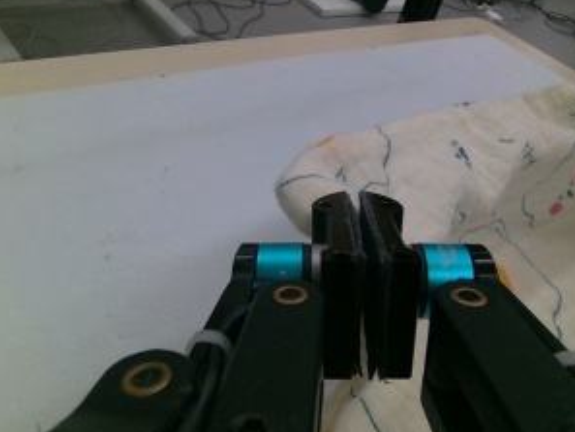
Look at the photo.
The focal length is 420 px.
Question: If I'm looking through this camera, how far away is the mat located at (95, 171)?
Answer: 22.5cm.

Question: Which one is more distant from the lens: the point at (115, 10) or the fabric located at (500, 171)?
Answer: The point at (115, 10).

Question: Out of the point at (26, 47) and the point at (403, 105), which one is the farther away?
Answer: The point at (26, 47).

Question: Seen from the camera, which is farther off, the point at (471, 97) or the point at (136, 204)?
Answer: The point at (471, 97).

Question: The point at (550, 4) or the point at (272, 339): which one is farther away from the camera?
Answer: The point at (550, 4).

Question: Could you work out the distance between the fabric located at (500, 171) and the mat located at (95, 171)?
Answer: 20.2cm.

Question: distance the point at (403, 105) and the point at (272, 339)
Answer: 30.4cm.

Question: How distant is the point at (115, 10) from the point at (471, 97)?
Answer: 176.2cm.

